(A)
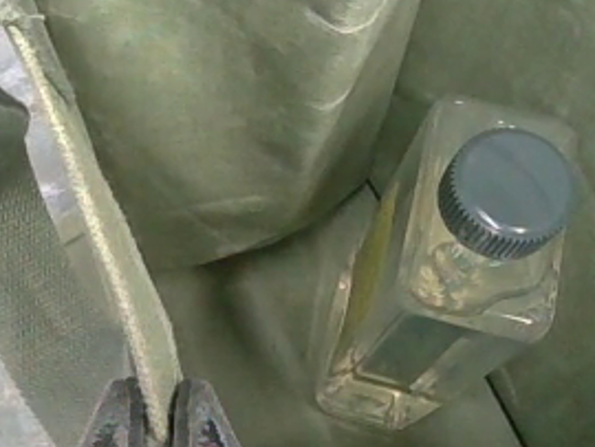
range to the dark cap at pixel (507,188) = 24.7 centimetres
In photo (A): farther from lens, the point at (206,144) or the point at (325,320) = the point at (325,320)
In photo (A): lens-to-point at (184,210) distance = 32.0 centimetres
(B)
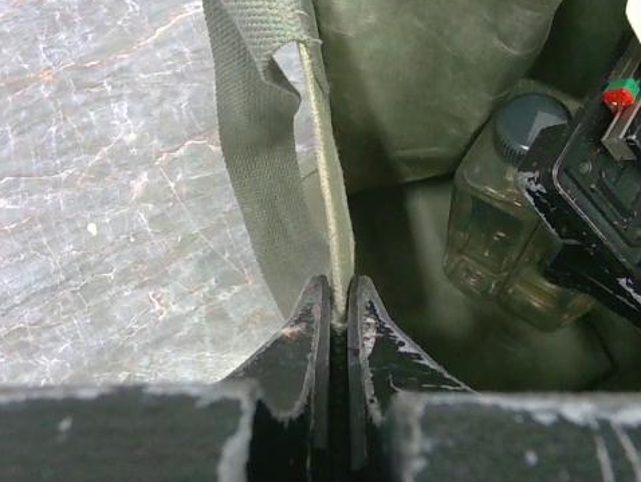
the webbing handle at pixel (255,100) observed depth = 15.2 centimetres
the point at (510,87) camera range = 25.3 centimetres
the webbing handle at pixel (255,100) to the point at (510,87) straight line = 15.6 centimetres
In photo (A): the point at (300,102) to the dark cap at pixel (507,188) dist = 6.2 centimetres
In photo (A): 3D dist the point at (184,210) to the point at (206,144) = 4.5 centimetres
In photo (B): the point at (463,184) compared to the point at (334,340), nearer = the point at (334,340)
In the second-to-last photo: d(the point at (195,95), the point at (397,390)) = 14.2 centimetres
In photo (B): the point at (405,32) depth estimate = 22.0 centimetres
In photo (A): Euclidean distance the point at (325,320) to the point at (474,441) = 8.4 centimetres
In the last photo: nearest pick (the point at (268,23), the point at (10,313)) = the point at (268,23)
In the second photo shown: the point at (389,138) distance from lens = 29.9 centimetres
